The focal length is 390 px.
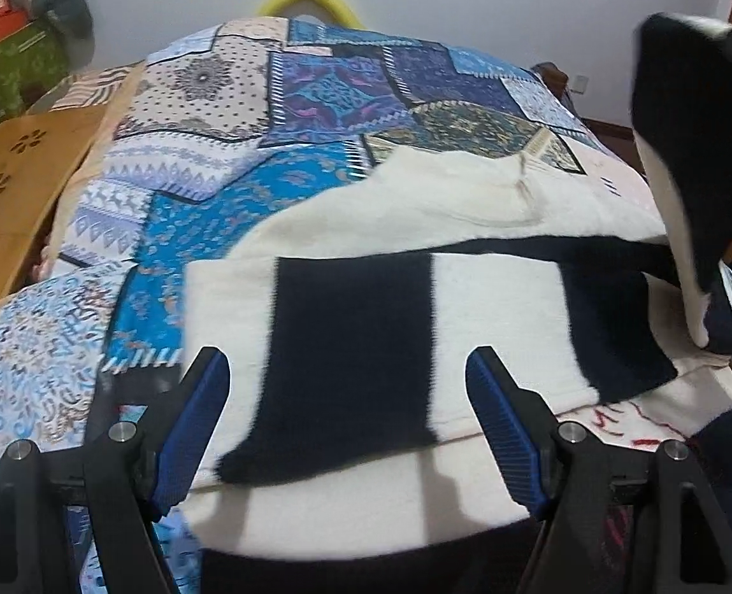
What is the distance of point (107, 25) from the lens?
97.8cm

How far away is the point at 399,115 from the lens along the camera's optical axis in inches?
18.42

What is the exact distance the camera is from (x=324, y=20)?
115.4 centimetres

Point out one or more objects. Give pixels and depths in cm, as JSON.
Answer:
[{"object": "patchwork bedspread", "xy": [322, 97], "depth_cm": 50.2}]

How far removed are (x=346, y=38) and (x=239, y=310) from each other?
0.634 metres

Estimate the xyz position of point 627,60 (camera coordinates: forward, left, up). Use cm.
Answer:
(133.5, -131.9, 110.5)

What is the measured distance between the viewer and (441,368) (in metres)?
0.204

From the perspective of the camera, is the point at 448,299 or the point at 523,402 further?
the point at 448,299

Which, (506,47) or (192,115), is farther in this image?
(506,47)

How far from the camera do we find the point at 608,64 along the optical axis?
53.82 inches

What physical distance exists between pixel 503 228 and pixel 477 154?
11.7 cm

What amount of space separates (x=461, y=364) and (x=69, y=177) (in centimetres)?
56.3

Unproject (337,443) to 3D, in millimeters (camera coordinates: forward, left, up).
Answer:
(173, 13, -69)

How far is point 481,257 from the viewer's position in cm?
26.4

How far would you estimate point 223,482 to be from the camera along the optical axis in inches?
6.37

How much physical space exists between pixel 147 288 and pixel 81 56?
1553 millimetres

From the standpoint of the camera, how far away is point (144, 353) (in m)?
0.243

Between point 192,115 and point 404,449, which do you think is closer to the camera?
point 404,449
